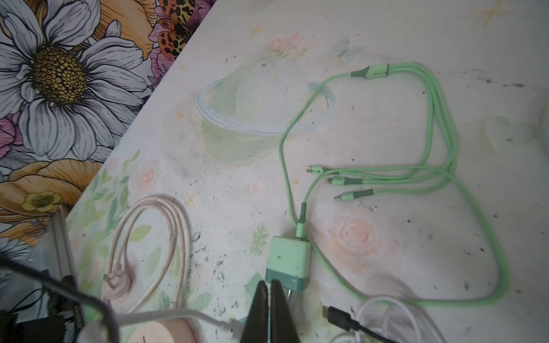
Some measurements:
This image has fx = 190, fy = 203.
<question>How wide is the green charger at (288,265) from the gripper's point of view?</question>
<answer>4.3 cm</answer>
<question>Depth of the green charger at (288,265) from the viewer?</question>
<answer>19.2 cm</answer>
